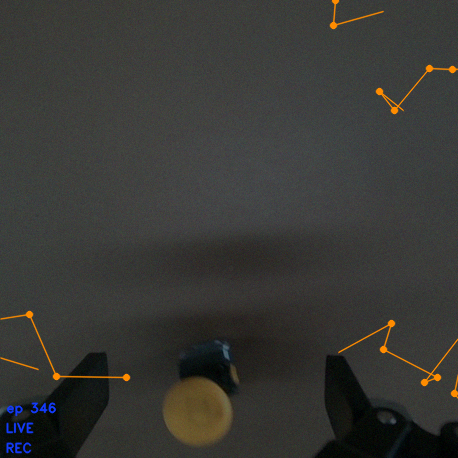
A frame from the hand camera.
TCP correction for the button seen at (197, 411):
Left by 16 mm and down by 46 mm
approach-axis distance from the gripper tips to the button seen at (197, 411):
37 mm
